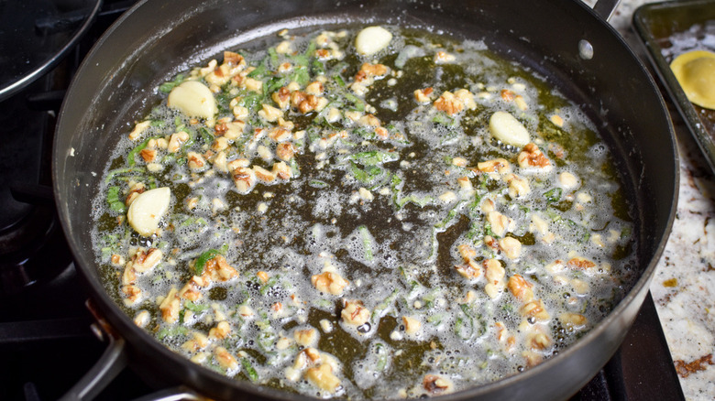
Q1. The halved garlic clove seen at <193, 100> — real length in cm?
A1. 2.4

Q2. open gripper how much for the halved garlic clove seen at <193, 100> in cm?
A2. 1.7

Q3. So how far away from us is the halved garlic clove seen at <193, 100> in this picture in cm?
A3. 46.0

